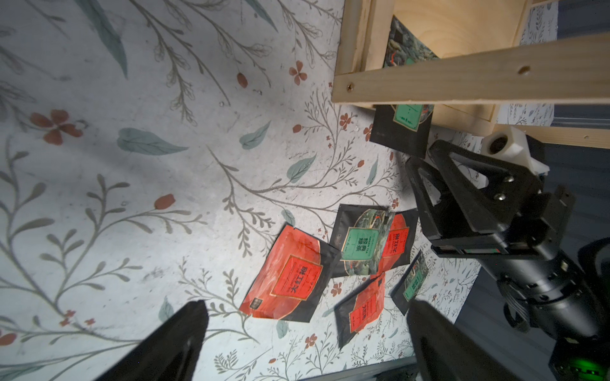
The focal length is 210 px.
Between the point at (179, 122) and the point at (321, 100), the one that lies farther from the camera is the point at (321, 100).
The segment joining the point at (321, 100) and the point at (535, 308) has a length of 25.7 cm.
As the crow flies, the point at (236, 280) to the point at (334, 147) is 13.2 cm.
